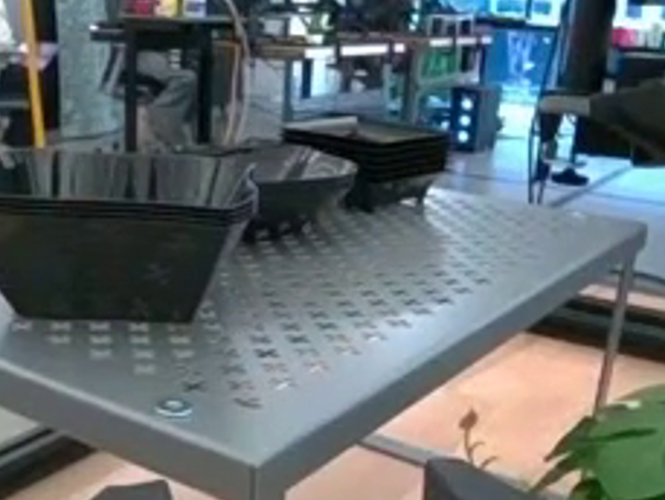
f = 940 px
Work out whether the point at (x=349, y=158) or the point at (x=242, y=77) is the more distant one.
=> The point at (x=242, y=77)
How far back from the lens is the point at (x=364, y=193)?
=> About 1.4 feet
Which lies at a shorter distance from the camera: the point at (x=547, y=376) or the point at (x=190, y=117)?
=> The point at (x=547, y=376)
Estimate how far from the lens the point at (x=268, y=97) is.
=> About 16.7 feet
